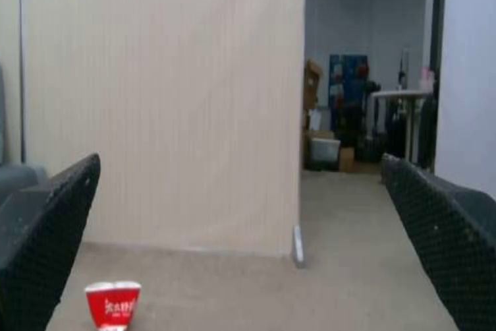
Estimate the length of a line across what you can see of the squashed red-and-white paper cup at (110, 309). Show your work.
Actual span ≈ 12.2 cm
Edge pixels: (89, 310), (135, 308)
Span in the image = √((135 − 89)² + (310 − 308)²) = 46 px
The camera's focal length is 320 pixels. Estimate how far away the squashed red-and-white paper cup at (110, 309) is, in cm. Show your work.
Distance from the camera = focal length × actual span / span in the image = 320 × 12.2 / 46 = 84.9 cm
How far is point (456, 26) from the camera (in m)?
1.745
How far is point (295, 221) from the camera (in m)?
1.524
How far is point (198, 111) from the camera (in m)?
1.497
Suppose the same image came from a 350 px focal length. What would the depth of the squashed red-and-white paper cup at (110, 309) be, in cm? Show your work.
Distance from the camera = focal length × actual span / span in the image = 350 × 12.2 / 46 = 92.8 cm
